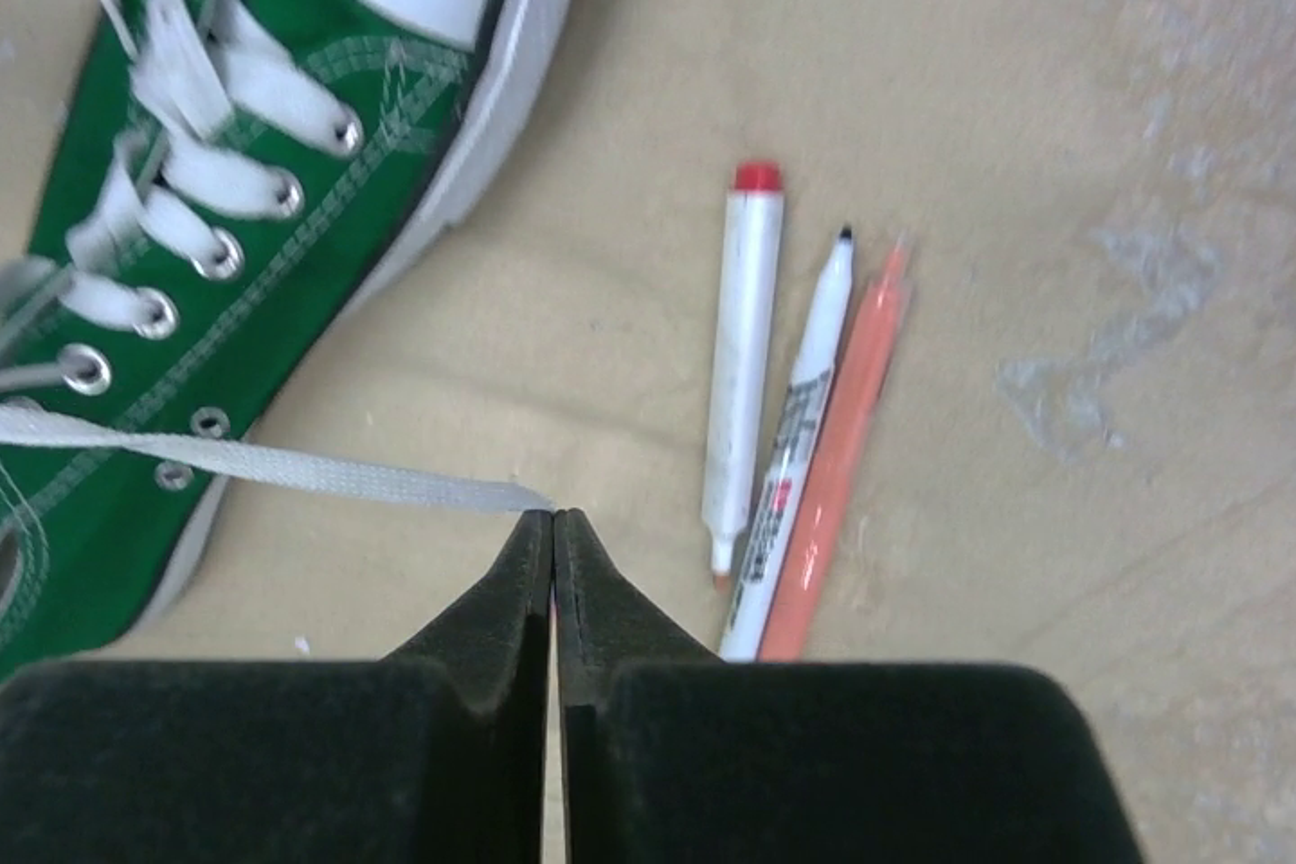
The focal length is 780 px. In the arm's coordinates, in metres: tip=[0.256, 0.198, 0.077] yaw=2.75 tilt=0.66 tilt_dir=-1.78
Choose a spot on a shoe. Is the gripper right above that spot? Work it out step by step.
Shoe: pixel (296, 126)
Where the gripper would land: (588, 440)
Gap right in the image ≈ -0.052 m
Gap up in the image ≈ 0.074 m
Image right, in the arm's axes = (cos(yaw), sin(yaw)) = (cos(2.75), sin(2.75)) = (-0.924, 0.382)
Image up, in the arm's axes = (-sin(yaw), cos(yaw)) = (-0.382, -0.924)
Move = gap right * image right + gap up * image up = -0.052 * (-0.924, 0.382) + 0.074 * (-0.382, -0.924) = (0.020, -0.088) m
Target = tip + move = (0.256, 0.198) + (0.020, -0.088) = (0.276, 0.110) m
Distance to move = sqrt(0.020^2 + (-0.088)^2) = 0.090 m
Lined up (within 0.02 m)? 0.090 >= 0.02, so no
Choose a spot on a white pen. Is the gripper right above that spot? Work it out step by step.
White pen: pixel (809, 387)
Where the gripper would land: (588, 440)
Gap right in the image ≈ 0.056 m
Gap up in the image ≈ 0.018 m
Image right, in the arm's axes = (cos(yaw), sin(yaw)) = (cos(2.75), sin(2.75)) = (-0.924, 0.382)
Image up, in the arm's axes = (-sin(yaw), cos(yaw)) = (-0.382, -0.924)
Move = gap right * image right + gap up * image up = 0.056 * (-0.924, 0.382) + 0.018 * (-0.382, -0.924) = (-0.059, 0.005) m
Target = tip + move = (0.256, 0.198) + (-0.059, 0.005) = (0.197, 0.203) m
Distance to move = sqrt((-0.059)^2 + 0.005^2) = 0.059 m
Lined up (within 0.02 m)? 0.059 >= 0.02, so no
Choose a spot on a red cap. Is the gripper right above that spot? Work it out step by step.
Red cap: pixel (756, 179)
Where the gripper would land: (588, 440)
Gap right in the image ≈ 0.039 m
Gap up in the image ≈ 0.067 m
Image right, in the arm's axes = (cos(yaw), sin(yaw)) = (cos(2.75), sin(2.75)) = (-0.924, 0.382)
Image up, in the arm's axes = (-sin(yaw), cos(yaw)) = (-0.382, -0.924)
Move = gap right * image right + gap up * image up = 0.039 * (-0.924, 0.382) + 0.067 * (-0.382, -0.924) = (-0.062, -0.047) m
Target = tip + move = (0.256, 0.198) + (-0.062, -0.047) = (0.194, 0.151) m
Distance to move = sqrt((-0.062)^2 + (-0.047)^2) = 0.078 m
Lined up (within 0.02 m)? 0.078 >= 0.02, so no
